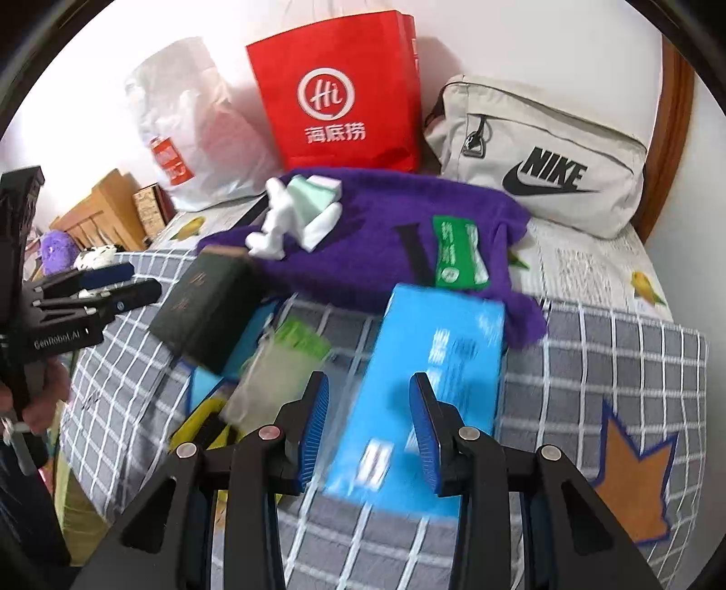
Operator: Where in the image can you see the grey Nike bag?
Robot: (545, 159)
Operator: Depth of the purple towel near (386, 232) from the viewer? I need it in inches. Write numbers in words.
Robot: thirteen inches
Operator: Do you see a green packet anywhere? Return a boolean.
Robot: true
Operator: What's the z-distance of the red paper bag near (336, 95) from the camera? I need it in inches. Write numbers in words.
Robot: twelve inches
